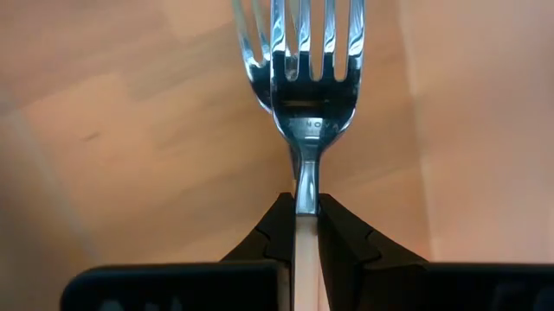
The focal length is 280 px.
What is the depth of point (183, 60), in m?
0.119
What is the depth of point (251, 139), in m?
0.129
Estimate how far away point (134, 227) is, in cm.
13.9
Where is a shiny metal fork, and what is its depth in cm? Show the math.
Location: (312, 104)
Edge pixels: (272, 107), (354, 107)
Size in pixels = 354 - 272 = 82 px
Real size ≈ 2.9 cm
Distance = focal length × real size / size in pixels = 280 × 2.9 / 82 = 9.9 cm
